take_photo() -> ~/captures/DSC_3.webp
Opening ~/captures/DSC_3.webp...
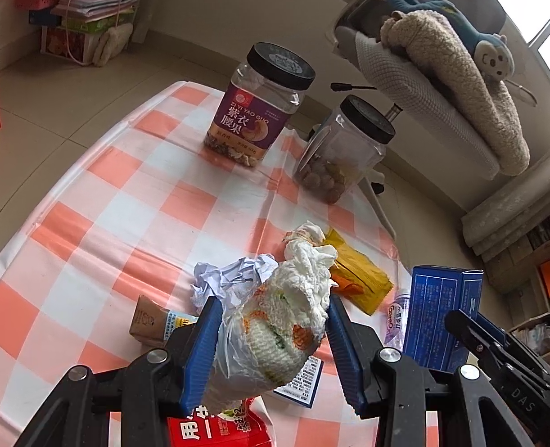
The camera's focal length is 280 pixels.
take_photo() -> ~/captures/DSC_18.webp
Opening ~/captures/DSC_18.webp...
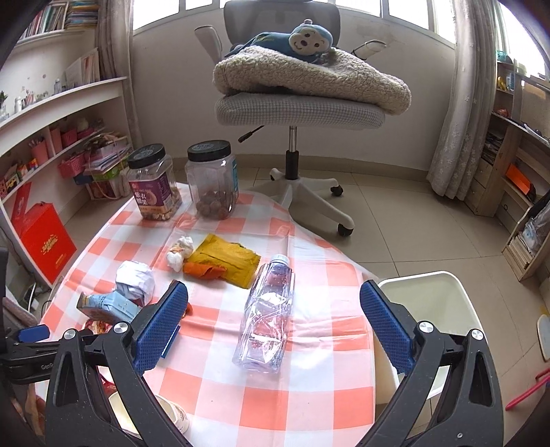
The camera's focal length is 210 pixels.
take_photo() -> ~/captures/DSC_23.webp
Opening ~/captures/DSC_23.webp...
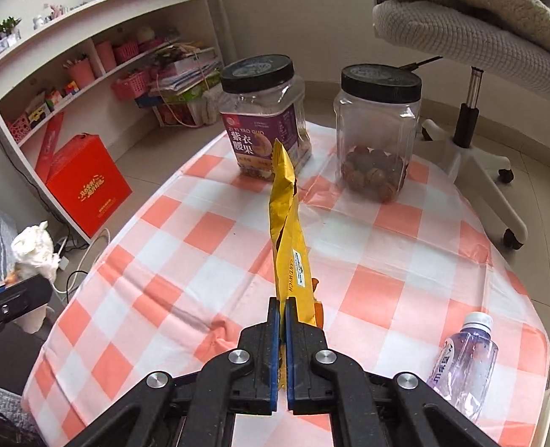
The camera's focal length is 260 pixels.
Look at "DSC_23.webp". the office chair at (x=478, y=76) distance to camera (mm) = 383
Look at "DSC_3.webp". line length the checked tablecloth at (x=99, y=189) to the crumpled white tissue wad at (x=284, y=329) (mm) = 288
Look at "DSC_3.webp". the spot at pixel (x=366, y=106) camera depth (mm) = 390
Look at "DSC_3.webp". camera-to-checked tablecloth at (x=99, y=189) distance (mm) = 278
